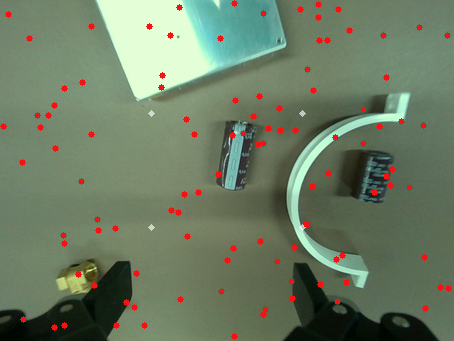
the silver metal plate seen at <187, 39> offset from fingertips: left 2.3 cm, up 16.2 cm and forward 6.5 cm
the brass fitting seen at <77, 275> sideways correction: left 15.6 cm
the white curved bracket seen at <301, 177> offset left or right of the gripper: right 7.7 cm
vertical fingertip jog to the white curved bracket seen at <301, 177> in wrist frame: up 5.0 cm
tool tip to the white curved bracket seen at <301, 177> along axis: 9.9 cm
